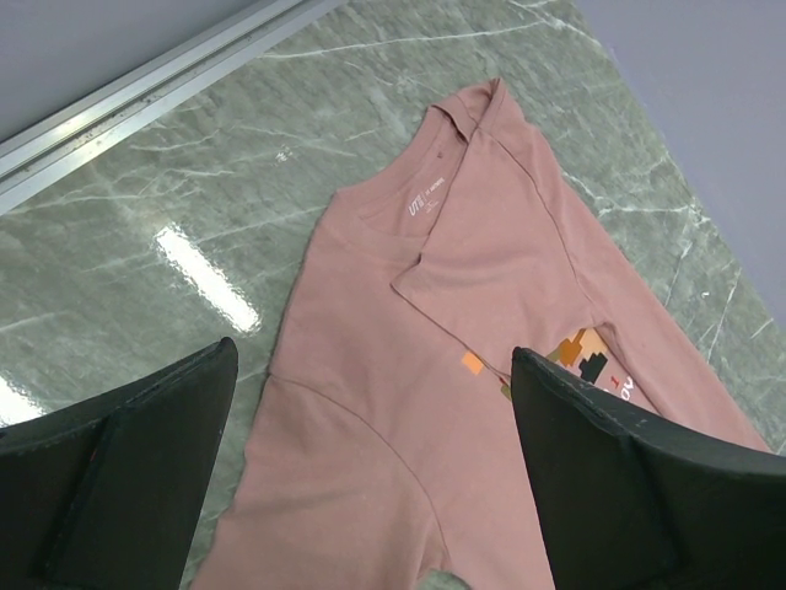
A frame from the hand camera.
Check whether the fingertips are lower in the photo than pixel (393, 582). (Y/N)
N.

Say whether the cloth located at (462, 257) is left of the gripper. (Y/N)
N

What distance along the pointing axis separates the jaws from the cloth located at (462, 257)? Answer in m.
Approx. 0.222 m.

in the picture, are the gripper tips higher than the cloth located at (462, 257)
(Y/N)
N.

